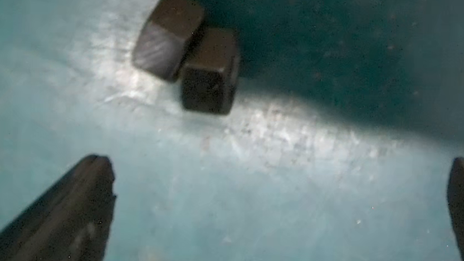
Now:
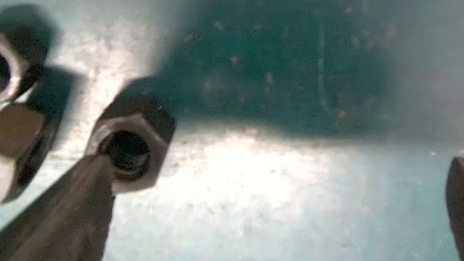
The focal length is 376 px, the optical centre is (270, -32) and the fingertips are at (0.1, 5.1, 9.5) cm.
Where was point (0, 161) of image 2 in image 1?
[170, 39]
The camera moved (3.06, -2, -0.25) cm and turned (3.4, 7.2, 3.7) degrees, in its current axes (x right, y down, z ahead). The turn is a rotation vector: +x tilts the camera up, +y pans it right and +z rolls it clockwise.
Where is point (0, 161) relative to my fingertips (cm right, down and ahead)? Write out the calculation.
In image 1: (170, 39)
Lens distortion: small
Corrected for the turn = (170, 39) rotated by (-3.4, -7.2, -3.7) degrees = (121, 74)
Disparity in x = 121 - 0 = 121 px
Pixels from centre = 121 - 270 = -149 px
Depth = (focal length × move right - pixels from centre × move ahead) / disparity = (376 × 3.06 - (-149) × (-0.25)) / 121 = (1150.56 - 37.25) / 121 = 1113.31 / 121 = 9.2 cm
Right of the camera ≈ -6.6 cm
Down from the camera ≈ 4.4 cm
From the fingertips = (right, down, depth) - fingertips = (-6.6, 4.4, 9.2) - (0.1, 5.1, 9.5) = (-6.7, -0.7, -0.3) cm
Between the fingers? no
